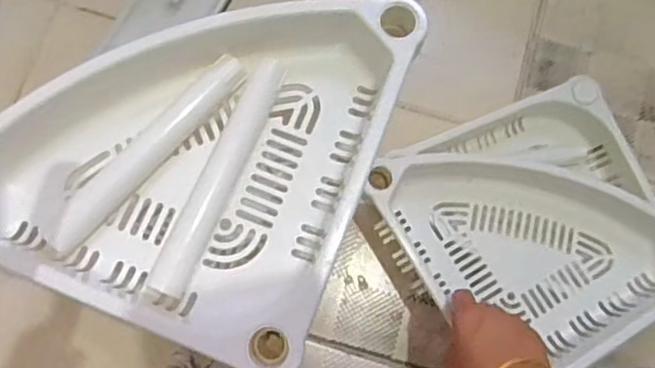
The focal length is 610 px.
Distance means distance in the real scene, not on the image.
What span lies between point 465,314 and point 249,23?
32.2cm

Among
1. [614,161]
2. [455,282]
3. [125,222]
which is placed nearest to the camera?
[125,222]

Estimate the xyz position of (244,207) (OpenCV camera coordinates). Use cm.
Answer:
(-6.3, 1.7, 46.0)

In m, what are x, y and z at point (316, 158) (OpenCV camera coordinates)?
(-0.008, -0.020, 0.469)

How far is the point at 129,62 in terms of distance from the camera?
451 millimetres

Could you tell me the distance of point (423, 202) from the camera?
697 millimetres

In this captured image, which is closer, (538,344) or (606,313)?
(538,344)

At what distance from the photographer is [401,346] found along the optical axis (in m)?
0.721

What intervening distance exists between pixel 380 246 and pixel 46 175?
1.311ft

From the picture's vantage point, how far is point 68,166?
1.517 ft

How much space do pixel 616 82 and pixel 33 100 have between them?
27.68 inches

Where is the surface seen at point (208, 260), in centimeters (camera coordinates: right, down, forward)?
(-8.8, 5.6, 45.0)

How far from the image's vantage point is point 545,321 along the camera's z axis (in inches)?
27.00

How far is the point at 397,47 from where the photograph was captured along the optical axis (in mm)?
433

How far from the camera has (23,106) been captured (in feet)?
1.399

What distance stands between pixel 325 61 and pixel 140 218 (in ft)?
0.616

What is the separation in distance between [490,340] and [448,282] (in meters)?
0.138

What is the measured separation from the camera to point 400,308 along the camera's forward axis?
727 millimetres

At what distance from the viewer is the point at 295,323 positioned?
39.5cm

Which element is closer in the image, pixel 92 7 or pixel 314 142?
pixel 314 142

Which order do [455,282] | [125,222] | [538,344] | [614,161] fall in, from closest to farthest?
[125,222], [538,344], [455,282], [614,161]

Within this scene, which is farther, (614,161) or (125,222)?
(614,161)

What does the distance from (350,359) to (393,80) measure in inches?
15.47
